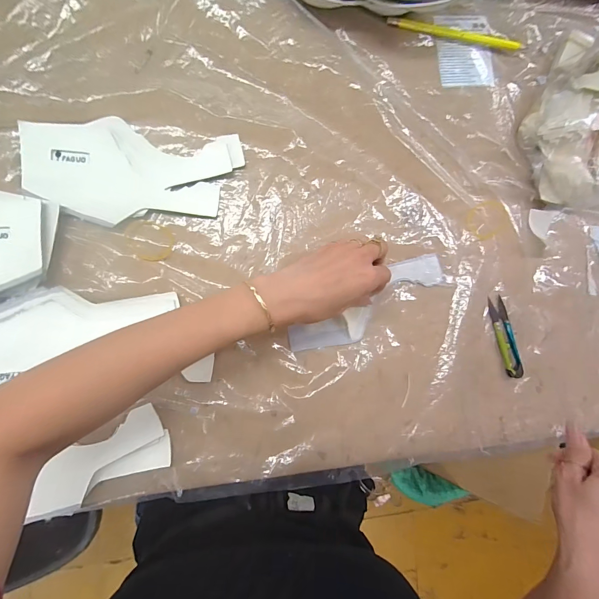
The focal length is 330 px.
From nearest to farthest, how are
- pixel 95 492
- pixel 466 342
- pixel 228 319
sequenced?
pixel 228 319, pixel 95 492, pixel 466 342

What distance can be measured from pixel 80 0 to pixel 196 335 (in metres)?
0.362

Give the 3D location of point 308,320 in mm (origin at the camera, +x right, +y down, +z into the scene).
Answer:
(8, 18, 291)

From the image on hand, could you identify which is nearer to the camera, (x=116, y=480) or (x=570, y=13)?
(x=116, y=480)

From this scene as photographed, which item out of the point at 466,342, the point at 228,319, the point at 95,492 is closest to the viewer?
the point at 228,319

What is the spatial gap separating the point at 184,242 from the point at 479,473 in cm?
81.4

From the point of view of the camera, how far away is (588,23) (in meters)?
0.410

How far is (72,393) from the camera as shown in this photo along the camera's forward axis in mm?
226

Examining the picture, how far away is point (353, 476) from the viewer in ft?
1.195

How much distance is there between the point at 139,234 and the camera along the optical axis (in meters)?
0.336

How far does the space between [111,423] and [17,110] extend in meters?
0.310

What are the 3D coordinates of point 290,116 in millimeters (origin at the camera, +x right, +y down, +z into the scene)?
(-10, -199, 362)

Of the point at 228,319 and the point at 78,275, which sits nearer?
the point at 228,319

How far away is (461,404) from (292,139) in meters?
0.352

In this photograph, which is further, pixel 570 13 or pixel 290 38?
pixel 570 13

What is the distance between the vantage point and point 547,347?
0.402 meters

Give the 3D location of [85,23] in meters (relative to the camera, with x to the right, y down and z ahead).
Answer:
(-0.217, -0.280, 0.337)

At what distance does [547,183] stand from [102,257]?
49.6 centimetres

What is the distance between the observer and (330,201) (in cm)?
37.0

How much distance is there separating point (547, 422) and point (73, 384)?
0.488 metres

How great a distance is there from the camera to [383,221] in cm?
37.7

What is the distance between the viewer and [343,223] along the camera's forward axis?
0.370 m

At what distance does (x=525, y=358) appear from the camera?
396 millimetres
